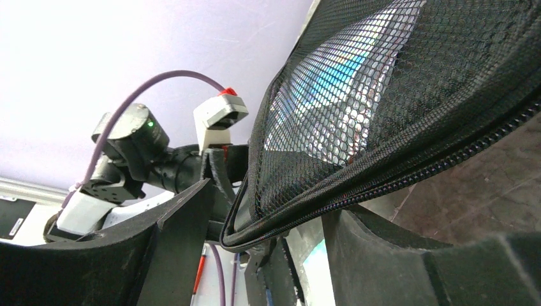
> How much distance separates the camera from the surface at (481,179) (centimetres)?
17
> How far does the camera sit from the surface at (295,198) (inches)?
5
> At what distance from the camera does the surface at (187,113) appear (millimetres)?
695
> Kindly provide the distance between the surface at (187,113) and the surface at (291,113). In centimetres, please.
59
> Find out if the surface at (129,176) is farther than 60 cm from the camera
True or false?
False.
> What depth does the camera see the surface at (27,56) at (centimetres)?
58
